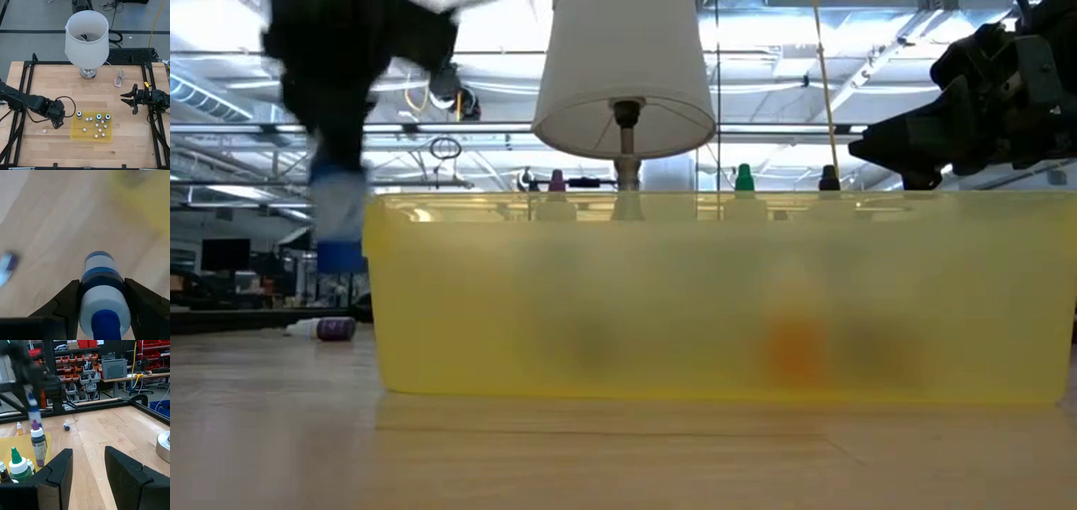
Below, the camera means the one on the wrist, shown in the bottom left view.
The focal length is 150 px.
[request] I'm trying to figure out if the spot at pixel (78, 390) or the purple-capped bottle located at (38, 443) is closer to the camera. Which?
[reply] purple-capped bottle located at (38, 443)
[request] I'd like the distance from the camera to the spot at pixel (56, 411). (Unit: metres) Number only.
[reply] 0.738
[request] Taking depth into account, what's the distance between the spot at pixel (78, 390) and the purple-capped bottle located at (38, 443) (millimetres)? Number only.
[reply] 2119
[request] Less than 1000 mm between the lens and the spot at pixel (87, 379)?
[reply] No
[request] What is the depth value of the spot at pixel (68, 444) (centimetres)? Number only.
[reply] 46.9
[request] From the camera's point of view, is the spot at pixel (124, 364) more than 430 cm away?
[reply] No
